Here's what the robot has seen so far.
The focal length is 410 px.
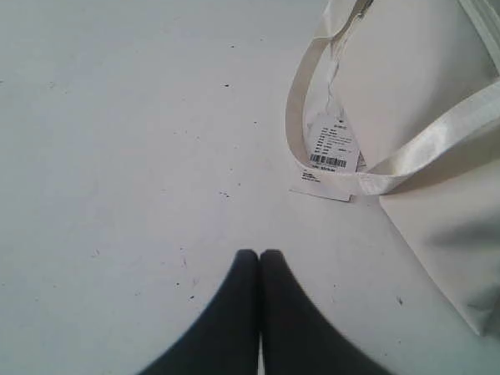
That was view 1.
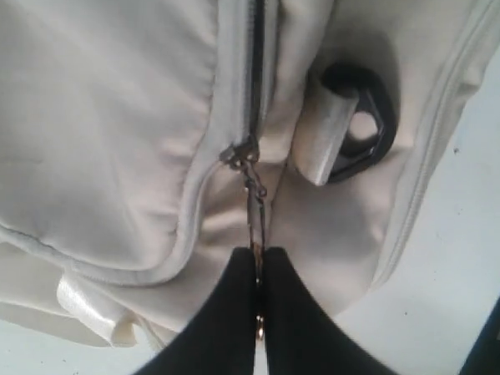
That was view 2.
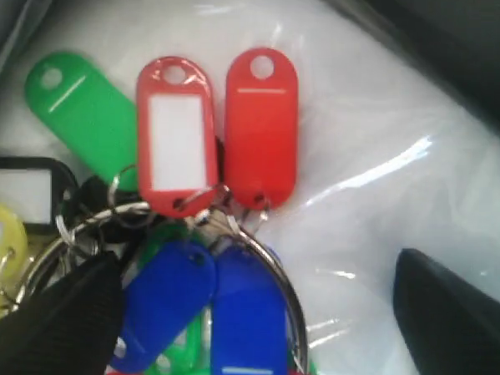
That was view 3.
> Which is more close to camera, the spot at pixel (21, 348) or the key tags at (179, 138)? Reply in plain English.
The spot at pixel (21, 348) sits closer.
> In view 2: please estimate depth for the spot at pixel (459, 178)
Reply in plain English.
It's 11.6in away.
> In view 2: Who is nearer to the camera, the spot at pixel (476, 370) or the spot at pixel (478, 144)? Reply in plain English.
That would be the spot at pixel (478, 144).
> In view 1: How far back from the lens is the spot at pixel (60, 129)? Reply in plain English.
The camera is 15.5in from the spot at pixel (60, 129).
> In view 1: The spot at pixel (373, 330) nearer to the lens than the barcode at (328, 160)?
Yes.
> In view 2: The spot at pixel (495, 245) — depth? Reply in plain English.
Somewhere near 12.0in.
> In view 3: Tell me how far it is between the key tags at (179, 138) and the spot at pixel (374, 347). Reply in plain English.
They're about 3.5in apart.
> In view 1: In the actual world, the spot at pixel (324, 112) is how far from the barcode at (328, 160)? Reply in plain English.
I get 2.8in.
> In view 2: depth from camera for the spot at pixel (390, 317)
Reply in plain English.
Estimated at 13.0in.
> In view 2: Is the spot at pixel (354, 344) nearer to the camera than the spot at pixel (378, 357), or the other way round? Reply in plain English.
The spot at pixel (354, 344) is in front.
